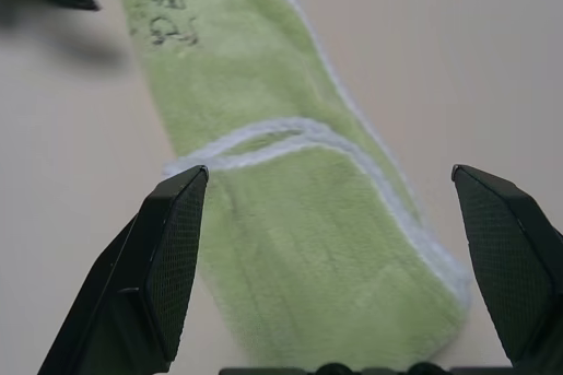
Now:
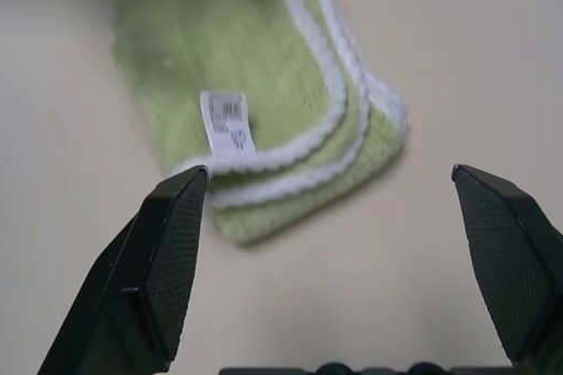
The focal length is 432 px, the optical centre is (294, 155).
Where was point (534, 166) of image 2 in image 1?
hidden
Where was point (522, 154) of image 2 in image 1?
hidden
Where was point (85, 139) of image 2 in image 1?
[56, 189]
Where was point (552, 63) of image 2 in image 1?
[522, 134]
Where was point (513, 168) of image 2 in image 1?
hidden
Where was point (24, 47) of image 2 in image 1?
[2, 92]
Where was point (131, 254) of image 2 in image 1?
on the gripper
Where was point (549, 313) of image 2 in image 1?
on the gripper
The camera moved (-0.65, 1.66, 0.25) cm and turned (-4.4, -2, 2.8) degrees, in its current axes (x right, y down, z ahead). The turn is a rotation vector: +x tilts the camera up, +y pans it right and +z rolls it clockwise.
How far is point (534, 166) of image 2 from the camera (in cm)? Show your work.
Match in image 1: hidden, so can't triangulate
Depth ≈ 26.7 cm
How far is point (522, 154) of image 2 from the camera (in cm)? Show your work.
Match in image 1: hidden, so can't triangulate
Depth ≈ 26.9 cm
